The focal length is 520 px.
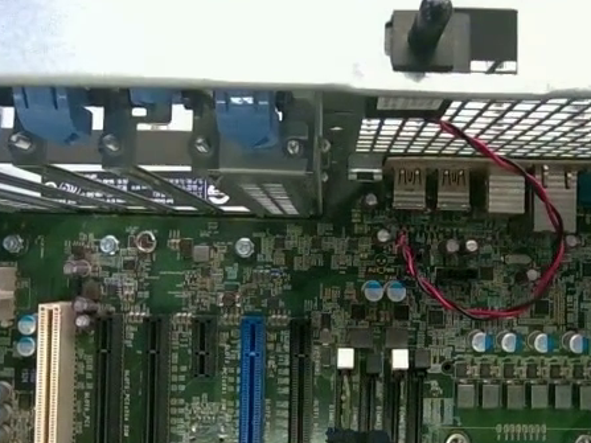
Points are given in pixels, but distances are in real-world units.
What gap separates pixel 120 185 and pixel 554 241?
17.6 centimetres

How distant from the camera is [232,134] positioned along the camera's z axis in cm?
11.0

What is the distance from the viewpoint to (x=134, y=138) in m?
0.123

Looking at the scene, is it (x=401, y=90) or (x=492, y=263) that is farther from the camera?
(x=492, y=263)

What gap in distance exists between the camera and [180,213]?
0.227 m

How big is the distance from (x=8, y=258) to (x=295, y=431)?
14.5 centimetres

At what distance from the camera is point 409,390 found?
21.5 centimetres

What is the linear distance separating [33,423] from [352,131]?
0.186 meters

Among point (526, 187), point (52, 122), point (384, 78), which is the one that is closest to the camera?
point (384, 78)

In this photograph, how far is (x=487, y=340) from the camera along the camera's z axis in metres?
0.208

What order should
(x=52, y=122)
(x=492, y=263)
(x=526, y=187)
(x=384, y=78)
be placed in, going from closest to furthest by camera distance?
(x=384, y=78) → (x=52, y=122) → (x=526, y=187) → (x=492, y=263)

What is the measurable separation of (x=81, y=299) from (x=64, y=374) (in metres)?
0.032

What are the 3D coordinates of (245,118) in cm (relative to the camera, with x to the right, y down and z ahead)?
(-1.0, -2.1, 10.7)

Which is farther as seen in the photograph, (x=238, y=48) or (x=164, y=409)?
(x=164, y=409)

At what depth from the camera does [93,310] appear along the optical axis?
224 millimetres

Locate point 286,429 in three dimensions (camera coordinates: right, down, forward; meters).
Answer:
(-0.004, 0.089, 0.219)

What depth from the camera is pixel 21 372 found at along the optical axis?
22.7 cm

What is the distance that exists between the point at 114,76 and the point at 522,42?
6.1cm

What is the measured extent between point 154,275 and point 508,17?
0.610 ft

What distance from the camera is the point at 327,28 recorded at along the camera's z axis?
7.8cm

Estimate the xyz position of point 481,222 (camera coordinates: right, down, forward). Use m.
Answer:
(0.081, 0.000, 0.222)

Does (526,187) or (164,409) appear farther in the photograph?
(164,409)

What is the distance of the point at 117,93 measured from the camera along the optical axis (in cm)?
11.8
